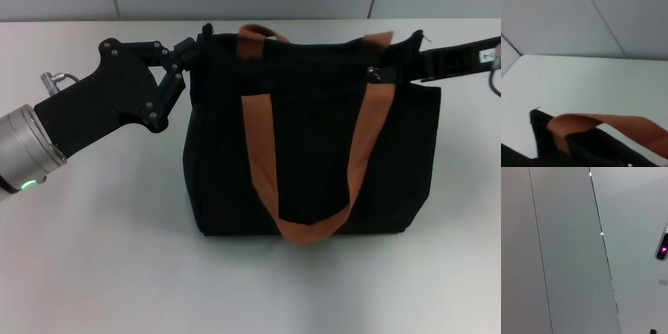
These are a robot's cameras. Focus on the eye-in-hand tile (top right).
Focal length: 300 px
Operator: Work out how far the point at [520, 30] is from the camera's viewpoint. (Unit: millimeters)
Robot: 807 mm
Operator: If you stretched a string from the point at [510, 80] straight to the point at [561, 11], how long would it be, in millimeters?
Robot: 295 mm
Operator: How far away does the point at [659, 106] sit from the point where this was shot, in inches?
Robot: 19.0 in
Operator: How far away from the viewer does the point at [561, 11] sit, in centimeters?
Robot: 63.1 cm
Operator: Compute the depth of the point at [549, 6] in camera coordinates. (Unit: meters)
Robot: 0.640 m
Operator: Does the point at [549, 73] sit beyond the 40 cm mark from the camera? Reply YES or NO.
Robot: YES
